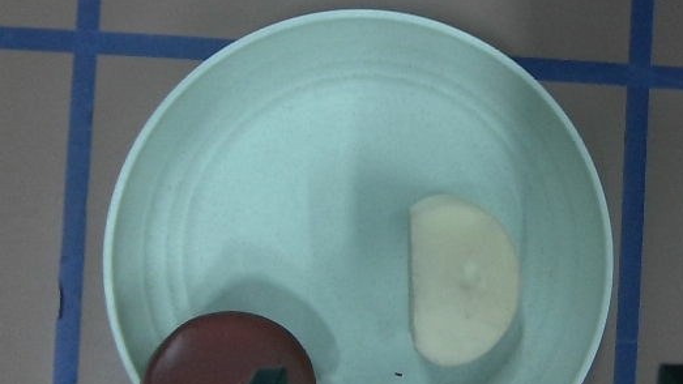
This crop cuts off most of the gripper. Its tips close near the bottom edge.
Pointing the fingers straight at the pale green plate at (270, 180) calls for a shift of 7.6 cm left and 4.0 cm up.
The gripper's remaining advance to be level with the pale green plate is 10.0 cm.
